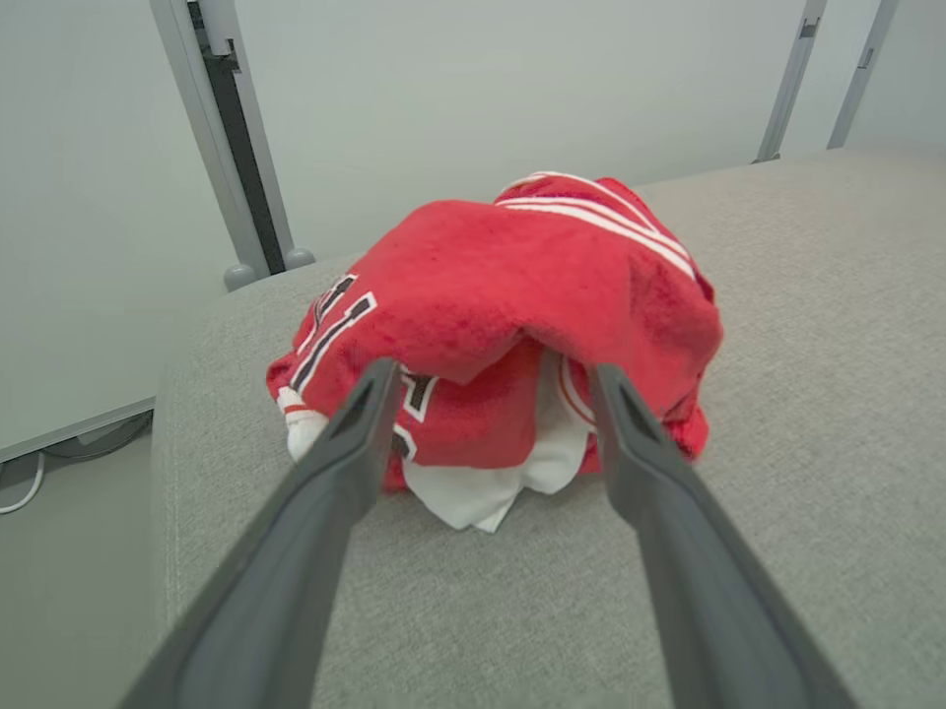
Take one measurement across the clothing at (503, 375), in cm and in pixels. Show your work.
True span ≈ 12.5 cm
Opposite edges: (441, 201), (545, 493)
Span in pixels = √((545 − 441)² + (493 − 201)²) = 310 px
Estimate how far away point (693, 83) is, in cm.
90.1
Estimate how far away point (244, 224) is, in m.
0.63
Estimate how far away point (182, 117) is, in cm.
52.7
